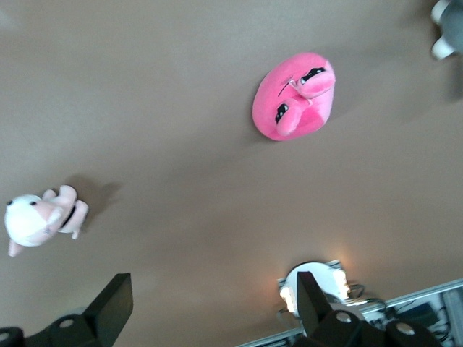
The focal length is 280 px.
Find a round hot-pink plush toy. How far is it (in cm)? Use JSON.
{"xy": [293, 100], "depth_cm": 47.2}
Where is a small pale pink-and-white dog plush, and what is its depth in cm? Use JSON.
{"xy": [34, 218], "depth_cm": 59.4}
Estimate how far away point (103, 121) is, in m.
0.677
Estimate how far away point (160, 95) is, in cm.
65.1
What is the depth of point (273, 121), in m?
0.526
